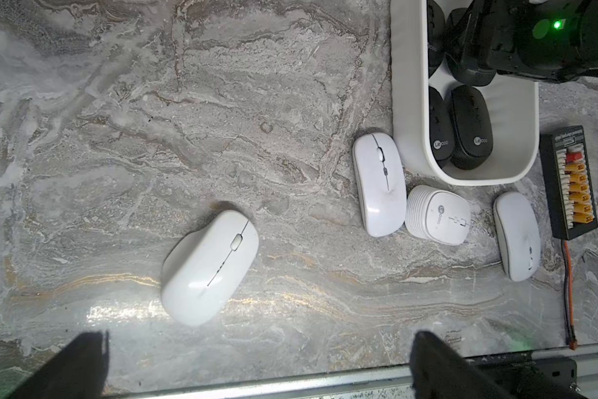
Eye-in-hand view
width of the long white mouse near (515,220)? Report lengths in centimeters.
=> roughly 5.7 cm
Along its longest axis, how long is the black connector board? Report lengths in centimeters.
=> roughly 14.4 cm
